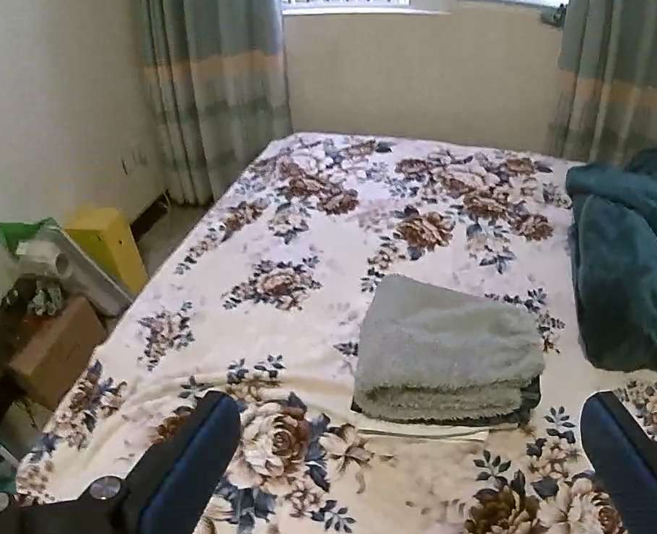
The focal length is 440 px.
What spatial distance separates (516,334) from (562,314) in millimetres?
318

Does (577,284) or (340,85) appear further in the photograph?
(340,85)

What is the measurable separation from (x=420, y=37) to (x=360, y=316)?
1247mm

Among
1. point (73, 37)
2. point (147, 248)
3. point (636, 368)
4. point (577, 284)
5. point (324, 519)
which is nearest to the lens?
point (324, 519)

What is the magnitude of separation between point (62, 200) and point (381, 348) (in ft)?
5.516

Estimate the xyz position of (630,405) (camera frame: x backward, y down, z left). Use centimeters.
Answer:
(-68.9, 28.1, -58.2)

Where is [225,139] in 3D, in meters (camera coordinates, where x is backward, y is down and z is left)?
(-2.040, -0.605, 0.512)

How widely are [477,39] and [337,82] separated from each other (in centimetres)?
63.1

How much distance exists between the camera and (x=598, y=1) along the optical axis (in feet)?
3.763

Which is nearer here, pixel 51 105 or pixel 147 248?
pixel 51 105

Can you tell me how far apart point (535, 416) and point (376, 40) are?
1553mm

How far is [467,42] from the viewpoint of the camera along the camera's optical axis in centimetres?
153.5

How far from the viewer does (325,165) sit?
4.977ft

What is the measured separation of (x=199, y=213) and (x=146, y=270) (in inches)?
18.08

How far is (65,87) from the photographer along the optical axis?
5.063ft

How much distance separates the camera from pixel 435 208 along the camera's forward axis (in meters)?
1.255

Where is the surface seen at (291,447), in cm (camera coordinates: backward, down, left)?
(-72.8, 31.3, 7.3)

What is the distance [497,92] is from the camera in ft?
5.276

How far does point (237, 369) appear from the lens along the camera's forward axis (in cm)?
87.3

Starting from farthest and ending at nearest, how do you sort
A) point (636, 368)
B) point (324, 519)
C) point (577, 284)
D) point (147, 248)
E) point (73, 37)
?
1. point (147, 248)
2. point (73, 37)
3. point (577, 284)
4. point (636, 368)
5. point (324, 519)

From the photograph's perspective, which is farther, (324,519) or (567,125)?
(567,125)

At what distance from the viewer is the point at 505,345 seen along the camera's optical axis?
2.148 feet

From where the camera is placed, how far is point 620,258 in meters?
0.789
